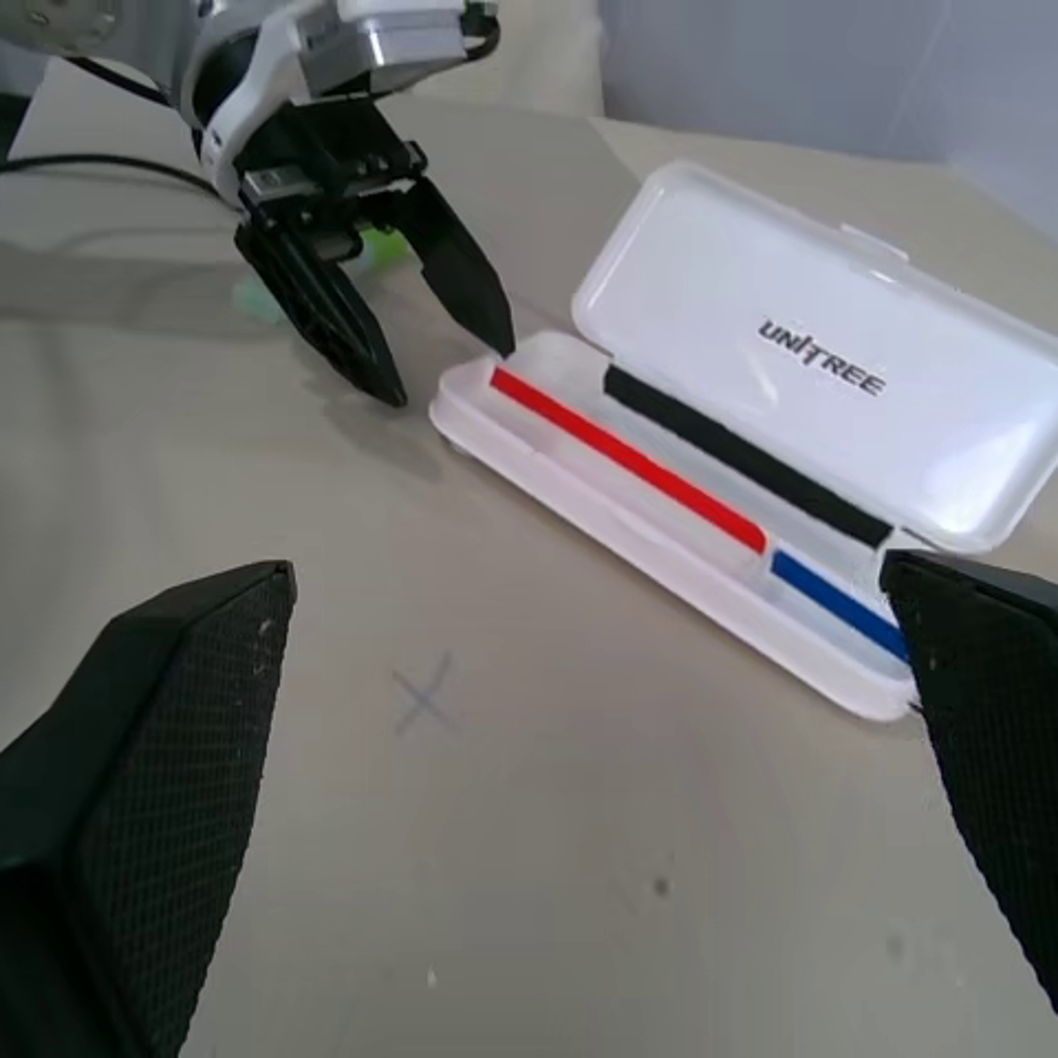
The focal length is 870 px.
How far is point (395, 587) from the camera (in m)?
0.273
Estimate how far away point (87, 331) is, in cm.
34.8
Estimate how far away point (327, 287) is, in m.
0.313
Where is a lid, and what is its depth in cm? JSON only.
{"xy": [922, 402], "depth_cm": 34.1}
